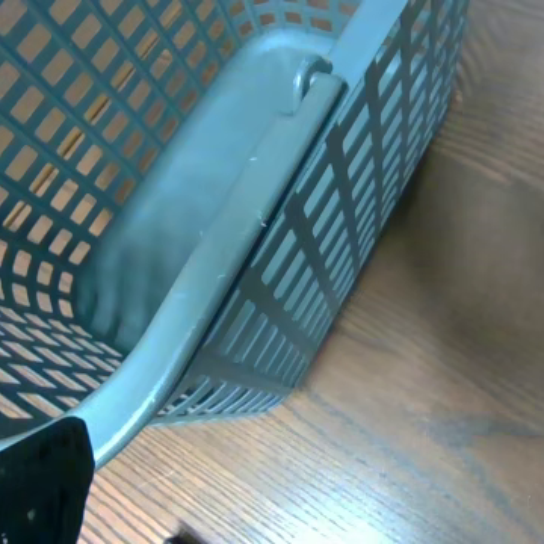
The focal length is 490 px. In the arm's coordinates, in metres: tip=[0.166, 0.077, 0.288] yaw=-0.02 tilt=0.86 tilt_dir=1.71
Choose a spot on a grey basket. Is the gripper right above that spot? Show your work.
Grey basket: pixel (124, 163)
Going straight down, the gripper lands at: (390, 468)
Offset right in the picture ≈ -0.226 m
Offset up in the picture ≈ 0.253 m
Picture right, in the arm's axes = (cos(yaw), sin(yaw)) = (cos(-0.02), sin(-0.02)) = (1.000, -0.020)
Picture up, in the arm's axes = (-sin(yaw), cos(yaw)) = (0.020, 1.000)
Move = offset right × picture right + offset up × picture up = -0.226 × (1.000, -0.020) + 0.253 × (0.020, 1.000) = (-0.221, 0.258) m
Goal = tip + move = (0.166, 0.077) + (-0.221, 0.258) = (-0.055, 0.335) m
Distance to move = √((-0.221)² + 0.258²) = 0.340 m
Lined up (within 0.02 m)? 0.340 ≥ 0.02, so no
